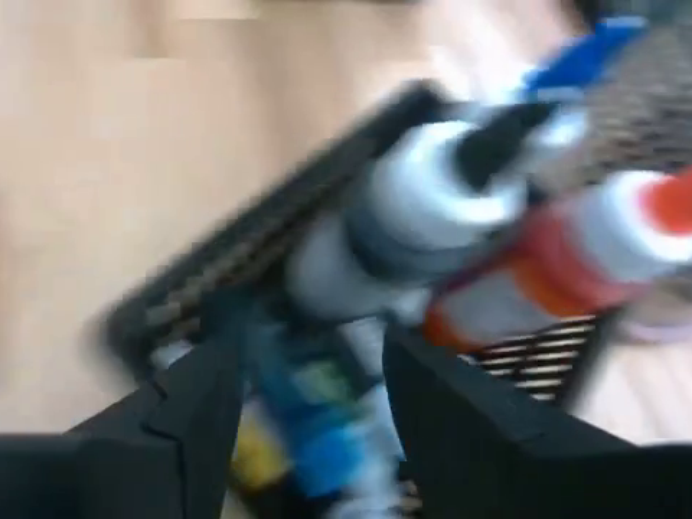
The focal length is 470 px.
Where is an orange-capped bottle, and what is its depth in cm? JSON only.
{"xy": [619, 235], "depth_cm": 11.5}
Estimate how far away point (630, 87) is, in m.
0.20
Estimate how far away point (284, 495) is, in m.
0.12
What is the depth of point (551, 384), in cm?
15.4
